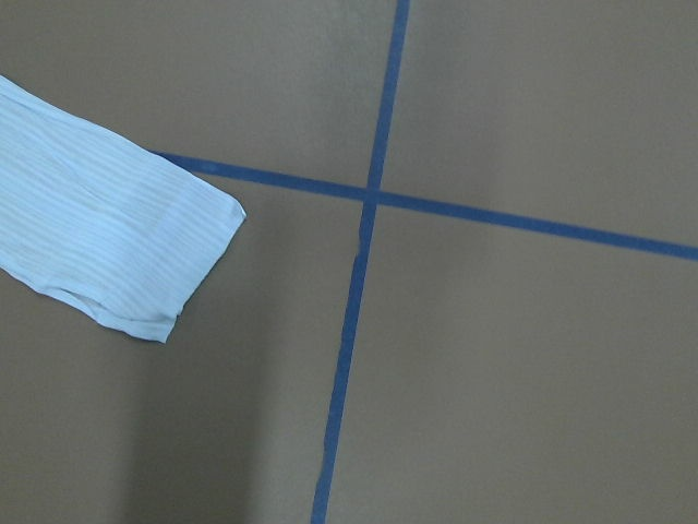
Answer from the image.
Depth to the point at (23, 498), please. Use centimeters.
Looks like 34.1cm.
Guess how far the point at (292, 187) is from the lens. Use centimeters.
Its depth is about 37.0cm.
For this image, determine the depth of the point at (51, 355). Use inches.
Roughly 13.8in from the viewpoint.
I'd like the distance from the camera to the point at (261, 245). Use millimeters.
Roughly 366mm.
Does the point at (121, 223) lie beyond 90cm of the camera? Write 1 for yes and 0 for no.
0
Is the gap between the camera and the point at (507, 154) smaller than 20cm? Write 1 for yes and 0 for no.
0
